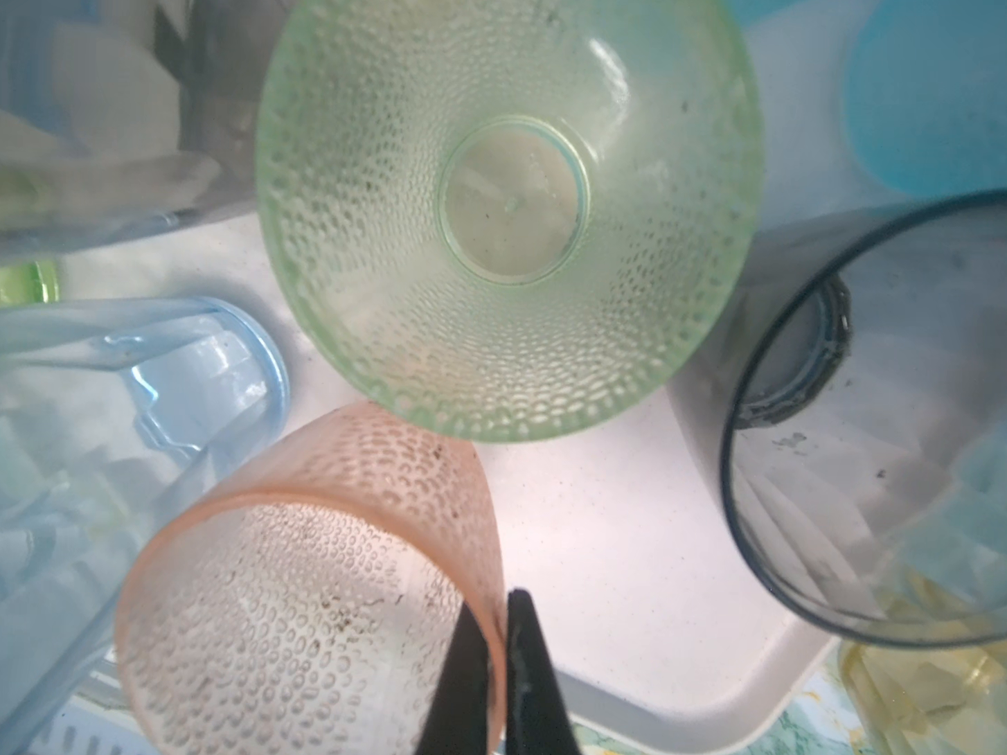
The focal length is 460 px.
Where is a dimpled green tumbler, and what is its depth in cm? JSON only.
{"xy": [513, 164], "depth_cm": 14.2}
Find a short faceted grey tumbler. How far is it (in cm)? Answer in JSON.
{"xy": [896, 386], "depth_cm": 15.3}
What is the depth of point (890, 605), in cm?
9.1
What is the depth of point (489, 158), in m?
0.14
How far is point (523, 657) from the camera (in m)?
0.07
